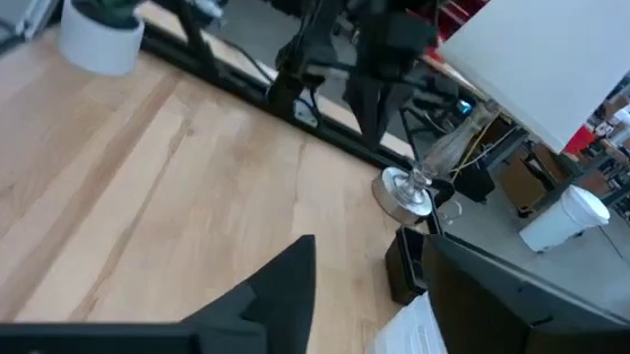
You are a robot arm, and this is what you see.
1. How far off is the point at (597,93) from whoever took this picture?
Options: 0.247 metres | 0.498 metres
0.498 metres
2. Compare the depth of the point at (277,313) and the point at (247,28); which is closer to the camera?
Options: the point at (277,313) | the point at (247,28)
the point at (277,313)
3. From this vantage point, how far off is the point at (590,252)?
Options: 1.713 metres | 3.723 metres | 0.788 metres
3.723 metres
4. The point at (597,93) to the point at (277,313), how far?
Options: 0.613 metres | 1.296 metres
0.613 metres
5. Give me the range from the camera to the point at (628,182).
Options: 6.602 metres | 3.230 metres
3.230 metres
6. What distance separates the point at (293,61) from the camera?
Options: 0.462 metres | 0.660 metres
0.660 metres
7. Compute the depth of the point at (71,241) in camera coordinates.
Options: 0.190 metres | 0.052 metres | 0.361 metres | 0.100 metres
0.361 metres
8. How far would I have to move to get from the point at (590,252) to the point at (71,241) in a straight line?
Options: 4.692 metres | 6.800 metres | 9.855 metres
4.692 metres
